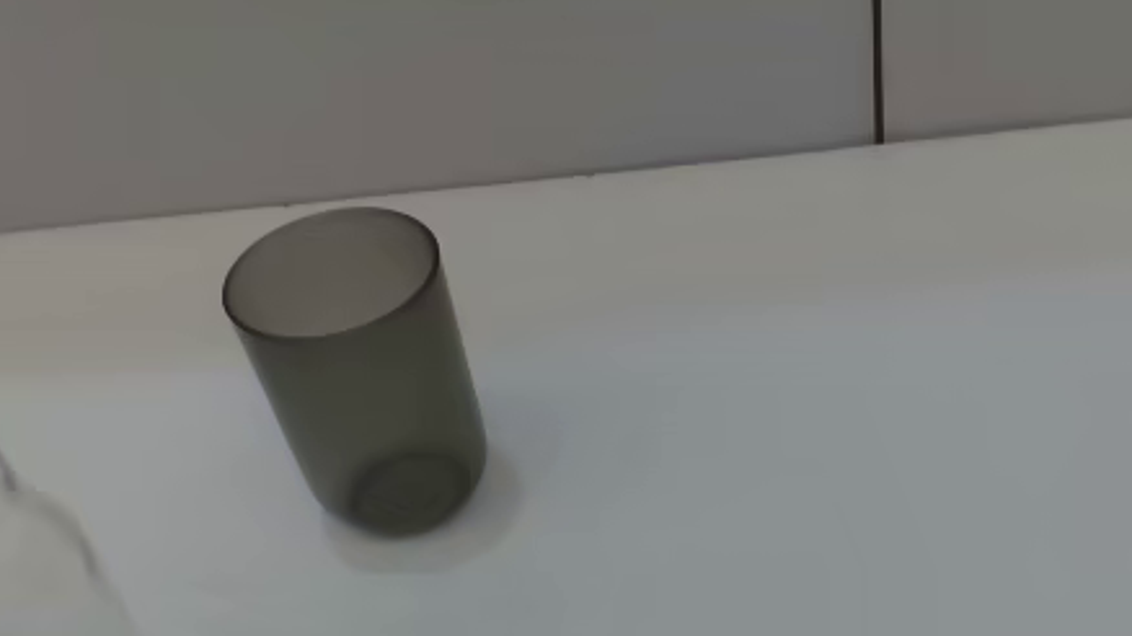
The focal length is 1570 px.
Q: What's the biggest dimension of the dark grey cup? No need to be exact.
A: 11 cm
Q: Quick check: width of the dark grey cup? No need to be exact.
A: 6 cm
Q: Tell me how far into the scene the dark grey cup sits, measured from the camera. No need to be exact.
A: 51 cm
